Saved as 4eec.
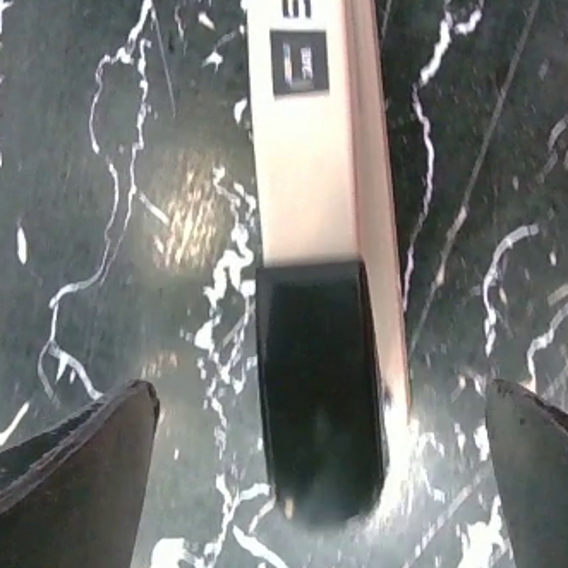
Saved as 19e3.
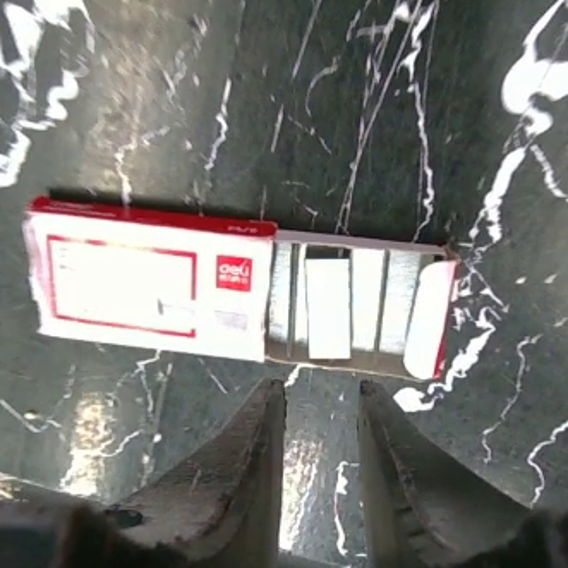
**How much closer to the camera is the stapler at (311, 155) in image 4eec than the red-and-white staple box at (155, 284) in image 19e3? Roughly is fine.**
31 millimeters

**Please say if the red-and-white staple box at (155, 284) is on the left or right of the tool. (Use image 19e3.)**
Left

